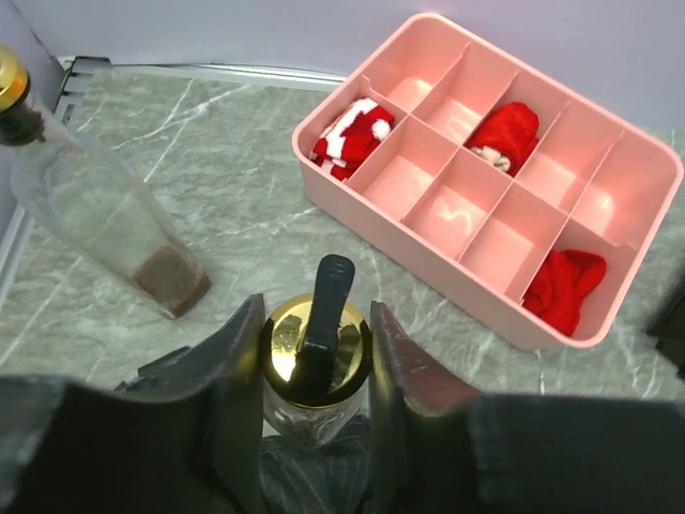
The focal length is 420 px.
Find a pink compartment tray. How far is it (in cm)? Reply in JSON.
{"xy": [393, 200], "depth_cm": 44.4}
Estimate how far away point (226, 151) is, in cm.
45.9
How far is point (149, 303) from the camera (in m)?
0.354
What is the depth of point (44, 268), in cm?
39.7
